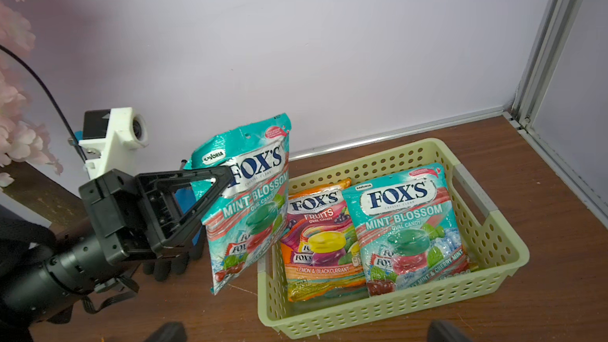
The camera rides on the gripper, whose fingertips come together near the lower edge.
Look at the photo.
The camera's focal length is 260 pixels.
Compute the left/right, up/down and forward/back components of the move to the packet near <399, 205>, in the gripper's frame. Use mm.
The TCP reaches the packet near <399, 205> after a tool-frame translation of 141 mm right, 91 mm down and 251 mm forward.
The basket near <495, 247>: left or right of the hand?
Relative to my fingers, the basket near <495, 247> is on my right.
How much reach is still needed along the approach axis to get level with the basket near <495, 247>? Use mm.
The gripper's remaining advance to be level with the basket near <495, 247> is 191 mm.
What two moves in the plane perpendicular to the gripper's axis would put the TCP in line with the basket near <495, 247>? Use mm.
The sideways and vertical offset from the gripper's axis to the basket near <495, 247> is 239 mm right and 112 mm down.
